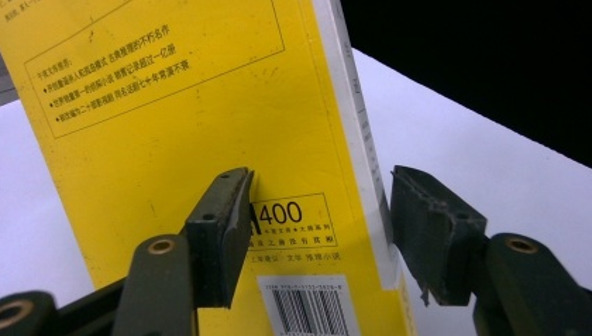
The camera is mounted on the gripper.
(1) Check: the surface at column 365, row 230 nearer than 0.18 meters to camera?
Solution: yes
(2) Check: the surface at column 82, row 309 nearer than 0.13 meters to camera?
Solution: yes
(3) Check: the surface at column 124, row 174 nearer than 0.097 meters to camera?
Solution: no
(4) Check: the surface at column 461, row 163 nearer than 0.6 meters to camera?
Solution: yes
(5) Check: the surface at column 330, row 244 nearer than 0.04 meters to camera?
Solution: no
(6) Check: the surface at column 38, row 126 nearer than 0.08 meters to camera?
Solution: no
